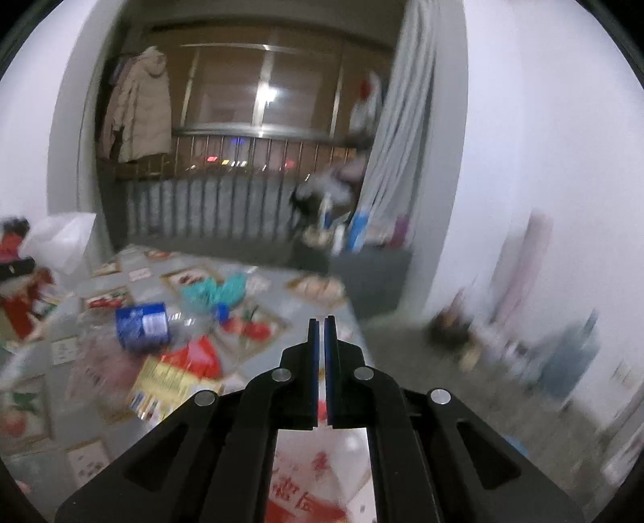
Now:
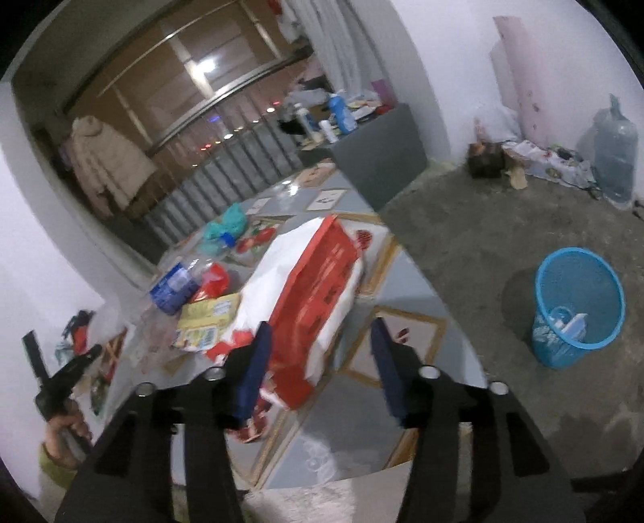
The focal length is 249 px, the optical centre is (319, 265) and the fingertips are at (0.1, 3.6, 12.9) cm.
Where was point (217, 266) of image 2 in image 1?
[207, 342]
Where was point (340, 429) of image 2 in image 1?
out of view
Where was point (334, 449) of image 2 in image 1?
out of view
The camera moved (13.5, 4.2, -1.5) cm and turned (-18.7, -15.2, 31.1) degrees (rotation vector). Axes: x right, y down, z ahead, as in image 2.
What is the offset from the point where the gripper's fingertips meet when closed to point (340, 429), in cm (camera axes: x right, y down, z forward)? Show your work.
Match in image 1: out of view, so can't triangulate
Depth ≈ 14.7 cm
Right of the camera ≈ 1.5 cm
Down from the camera ≈ 11.5 cm
From the fingertips = (right, down, depth) - fingertips = (1.5, 11.5, 14.7) - (0.1, 3.6, 12.9) = (1.4, 7.9, 1.8) cm
Would the fingertips close on that exact spot? no
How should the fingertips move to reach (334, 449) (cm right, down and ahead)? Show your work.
Match in image 1: out of view, so can't triangulate
Depth ≈ 13.8 cm
Right of the camera ≈ 1.1 cm
Down from the camera ≈ 12.8 cm
From the fingertips = (right, down, depth) - fingertips = (1.1, 12.8, 13.8) - (0.1, 3.6, 12.9) = (1.0, 9.2, 0.9) cm
Would the fingertips close on that exact spot? no
